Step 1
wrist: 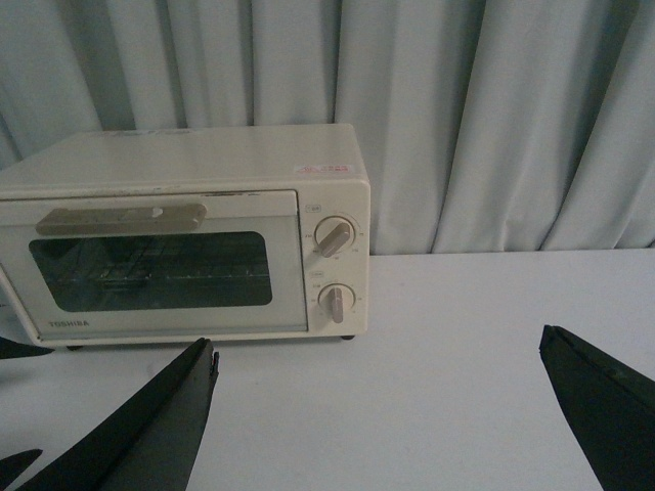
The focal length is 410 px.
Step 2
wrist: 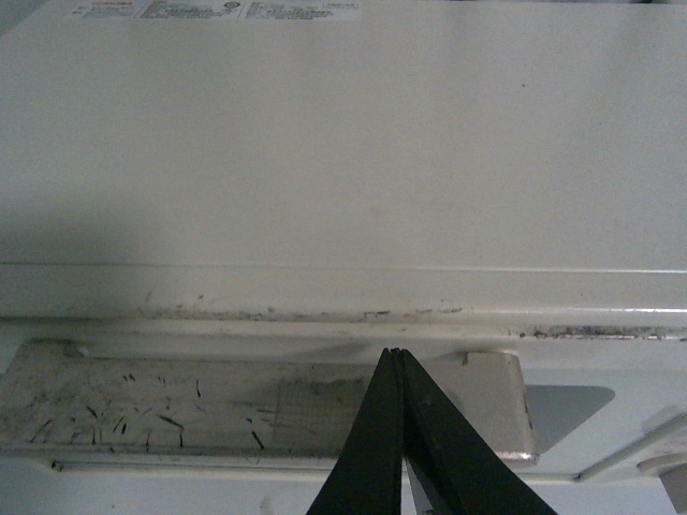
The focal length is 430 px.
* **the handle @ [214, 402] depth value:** 10.5 cm.
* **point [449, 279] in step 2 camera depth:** 10.7 cm.
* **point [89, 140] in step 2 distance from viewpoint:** 14.8 cm.
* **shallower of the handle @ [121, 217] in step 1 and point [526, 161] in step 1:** The handle @ [121, 217] in step 1.
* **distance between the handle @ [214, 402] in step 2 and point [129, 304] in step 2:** 3.2 cm.
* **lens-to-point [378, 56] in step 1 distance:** 46.8 cm.
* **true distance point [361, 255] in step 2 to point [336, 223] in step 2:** 1.3 cm.
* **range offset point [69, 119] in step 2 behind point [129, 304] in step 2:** 5.4 cm.
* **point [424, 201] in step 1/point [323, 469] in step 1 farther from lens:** Point [424, 201] in step 1.
